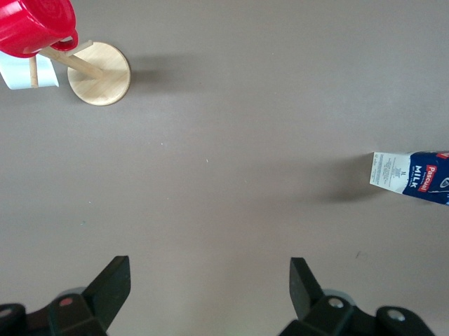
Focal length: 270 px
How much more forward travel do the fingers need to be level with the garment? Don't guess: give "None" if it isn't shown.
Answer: None
